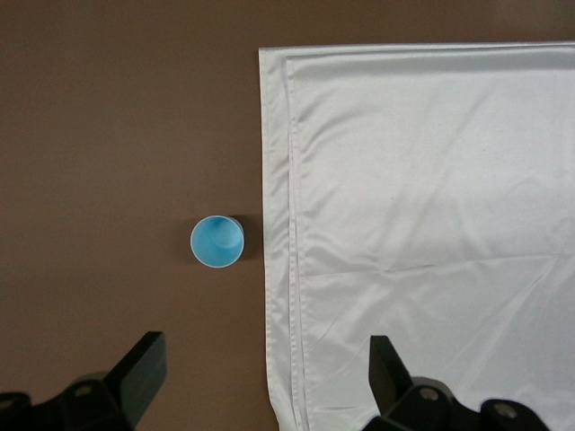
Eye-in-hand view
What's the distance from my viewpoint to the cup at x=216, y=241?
582 mm or so.
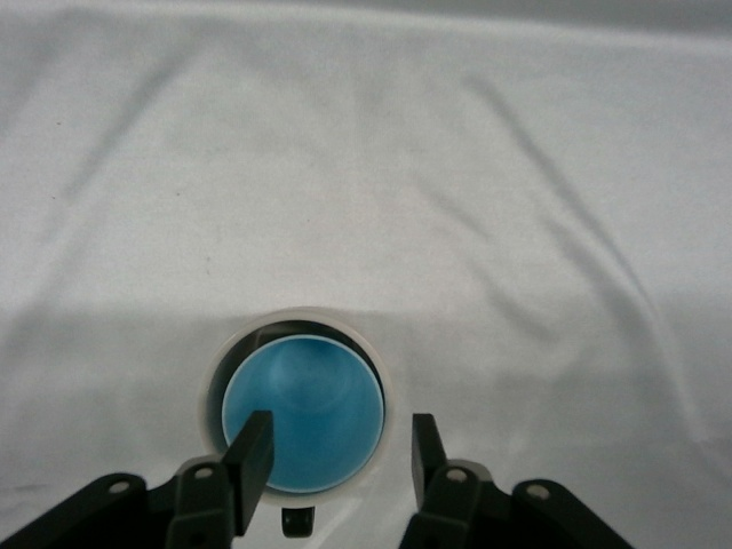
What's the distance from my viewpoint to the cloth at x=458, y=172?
300 mm or so.
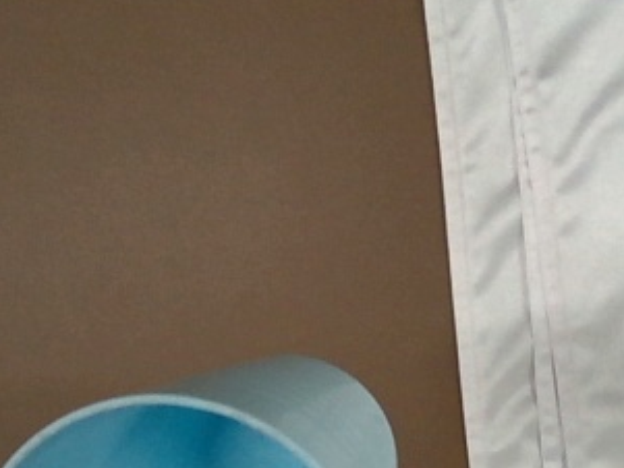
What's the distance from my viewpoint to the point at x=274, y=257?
478 mm or so.
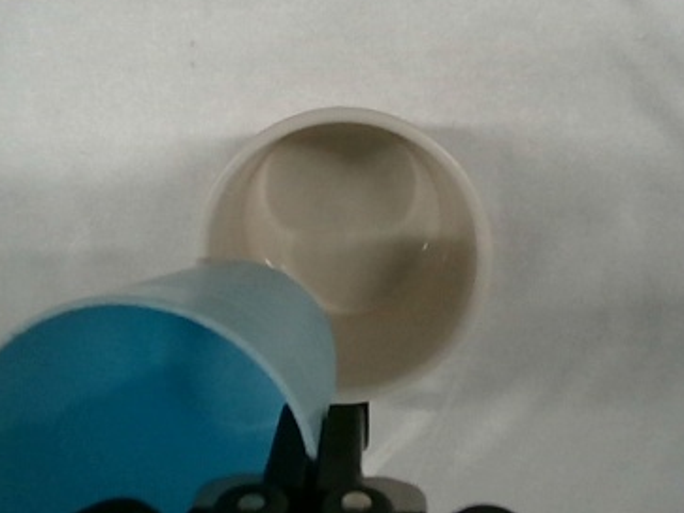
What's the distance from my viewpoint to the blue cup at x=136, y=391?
214 mm or so.
